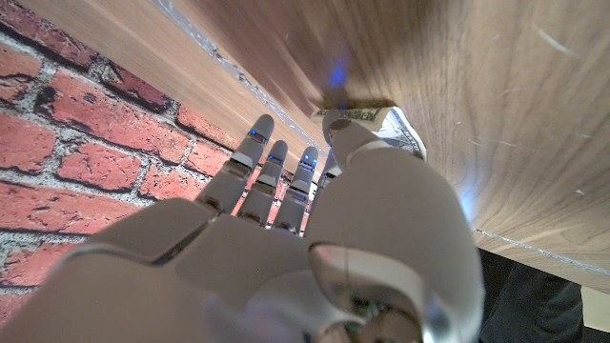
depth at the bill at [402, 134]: 14 centimeters
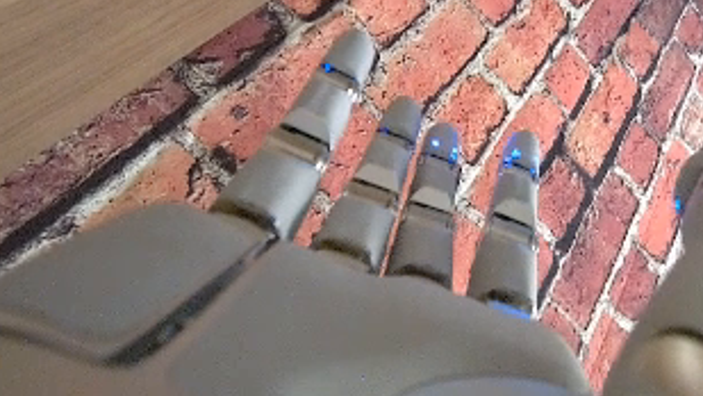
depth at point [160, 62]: 41 centimeters
